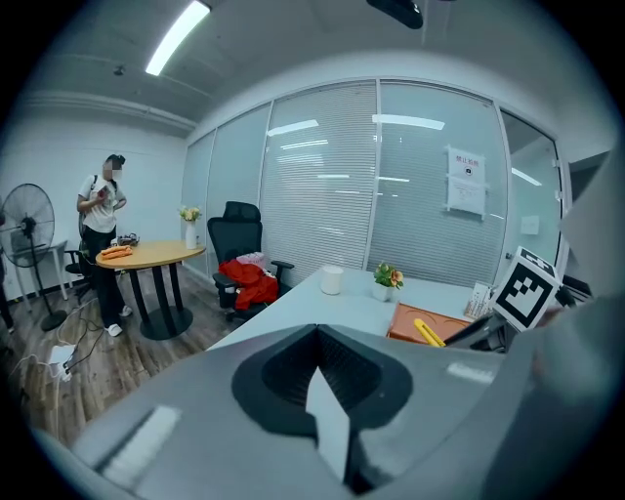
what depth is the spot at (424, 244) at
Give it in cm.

90.3

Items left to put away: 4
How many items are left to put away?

There are 4 items left to put away.

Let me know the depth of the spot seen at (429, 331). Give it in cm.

20.5

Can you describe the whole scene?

A wide fisheye view shows a room with glass partitions, blinds and a wood-look floor. A white desk in front holds a potted plant, a white cylinder, a brown tray and a cube with a black-and-white marker. Further back are a black office chair, a round wooden table with flowers, a standing fan and a person in a white top.

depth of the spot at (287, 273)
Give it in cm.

135.6

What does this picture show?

It shows an office room seen from behind a gripper, with a desk, a round table and someone standing on the left.

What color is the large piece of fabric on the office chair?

Red

